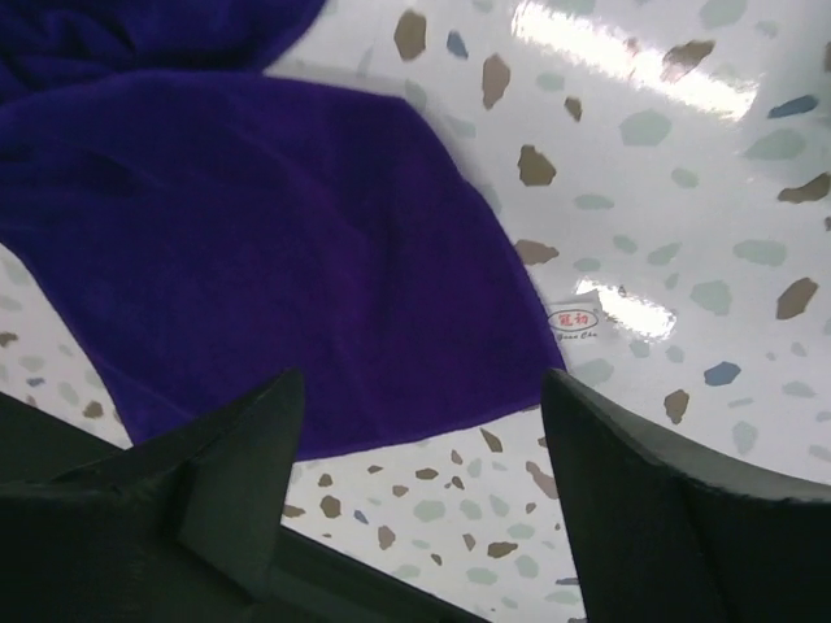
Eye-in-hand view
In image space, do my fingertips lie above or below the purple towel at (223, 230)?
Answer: below
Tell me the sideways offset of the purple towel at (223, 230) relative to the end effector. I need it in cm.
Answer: 10.6 left
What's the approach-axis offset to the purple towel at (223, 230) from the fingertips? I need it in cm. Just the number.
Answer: 12.7
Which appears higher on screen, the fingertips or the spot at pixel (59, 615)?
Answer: the fingertips
